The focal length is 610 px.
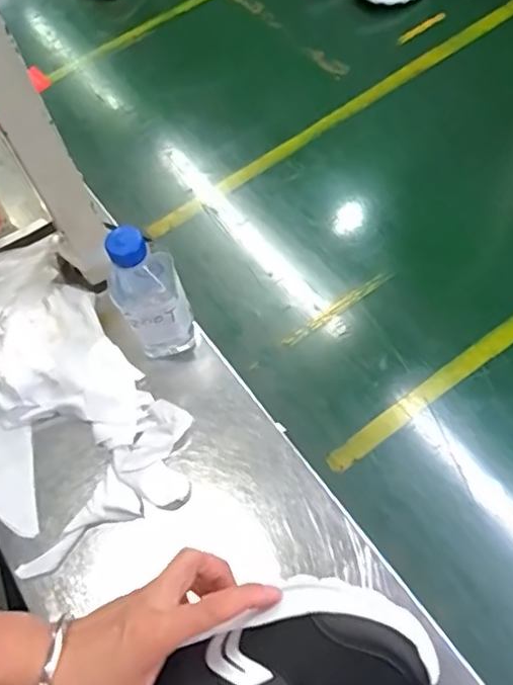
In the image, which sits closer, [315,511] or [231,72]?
[315,511]

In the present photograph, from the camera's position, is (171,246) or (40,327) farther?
(171,246)

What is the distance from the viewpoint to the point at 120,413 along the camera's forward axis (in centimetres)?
57.9

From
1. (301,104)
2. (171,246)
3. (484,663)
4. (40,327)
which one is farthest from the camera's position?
(301,104)

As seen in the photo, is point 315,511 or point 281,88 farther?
point 281,88

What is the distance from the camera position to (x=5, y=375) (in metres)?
0.574

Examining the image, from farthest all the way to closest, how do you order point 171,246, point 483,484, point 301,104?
point 301,104 > point 171,246 > point 483,484

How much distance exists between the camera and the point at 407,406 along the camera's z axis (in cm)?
59.1

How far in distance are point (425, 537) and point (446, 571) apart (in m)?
0.030

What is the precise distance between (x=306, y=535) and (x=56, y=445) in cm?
25.0

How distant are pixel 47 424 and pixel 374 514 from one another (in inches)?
12.64

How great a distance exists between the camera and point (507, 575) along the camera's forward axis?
52.0 cm

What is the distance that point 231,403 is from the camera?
580 millimetres

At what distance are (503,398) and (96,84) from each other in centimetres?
67.7

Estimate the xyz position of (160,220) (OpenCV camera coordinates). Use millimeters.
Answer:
(-117, -149, 729)

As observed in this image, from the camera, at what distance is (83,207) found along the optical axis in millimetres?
565

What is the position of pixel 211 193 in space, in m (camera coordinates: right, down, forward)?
(-0.055, -0.182, 0.735)

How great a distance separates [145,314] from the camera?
0.532 meters

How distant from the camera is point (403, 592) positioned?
0.502m

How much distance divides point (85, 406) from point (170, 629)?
11.00 inches

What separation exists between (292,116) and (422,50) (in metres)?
0.211

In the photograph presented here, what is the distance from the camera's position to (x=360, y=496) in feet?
1.834

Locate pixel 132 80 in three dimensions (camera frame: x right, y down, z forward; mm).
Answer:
(-178, -374, 848)
